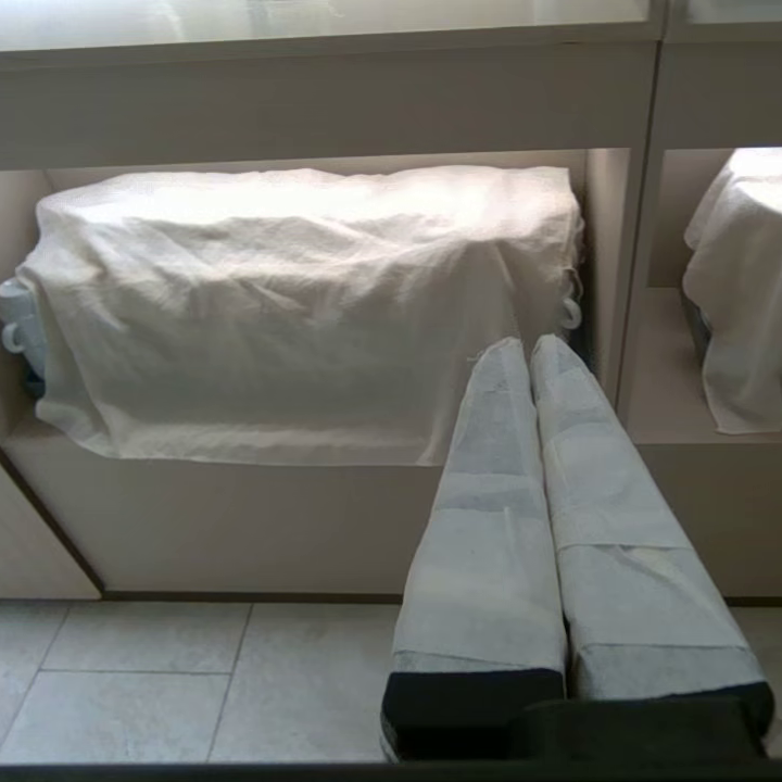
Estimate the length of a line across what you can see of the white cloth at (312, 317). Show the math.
Real size ≈ 67.5 cm
Edges: (43, 324), (562, 312)
Apparent size = sqrt((562 - 43)^2 + (324 - 312)^2) = 519 px
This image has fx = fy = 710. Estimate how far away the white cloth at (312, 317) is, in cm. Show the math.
Depth = focal length * real size / apparent size = 710 * 67.5 / 519 = 92.3 cm
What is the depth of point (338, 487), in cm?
98.1
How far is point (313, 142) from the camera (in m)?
0.634
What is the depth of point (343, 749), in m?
1.033
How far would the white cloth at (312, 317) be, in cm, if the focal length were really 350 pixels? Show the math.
Depth = focal length * real size / apparent size = 350 * 67.5 / 519 = 45.5 cm
